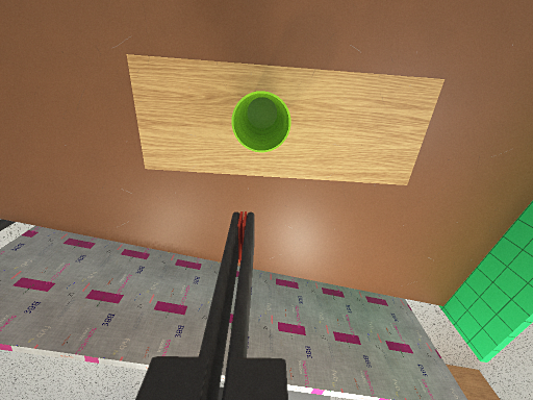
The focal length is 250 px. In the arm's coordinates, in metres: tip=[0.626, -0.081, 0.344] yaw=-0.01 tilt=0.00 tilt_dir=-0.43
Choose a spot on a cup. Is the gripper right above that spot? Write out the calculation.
Cup: pixel (261, 121)
Where the gripper would land: (259, 118)
Error right in the picture: about 0.005 m
Error up in the picture: about -0.005 m
Picture right, in the arm's axes = (cos(yaw), sin(yaw)) = (cos(-0.01), sin(-0.01)) = (1.000, -0.010)
Picture up, in the arm's axes = (-sin(yaw), cos(yaw)) = (0.010, 1.000)
Move = error right * picture right + error up * picture up = 0.005 * (1.000, -0.010) + (-0.005) * (0.010, 1.000) = (0.005, -0.005) m
Goal = tip + move = (0.626, -0.081) + (0.005, -0.005) = (0.631, -0.086) m
Length of the move = sqrt(0.005^2 + (-0.005)^2) = 0.007 m
Lined up (within 0.02 m)? 0.007 < 0.02, so yes
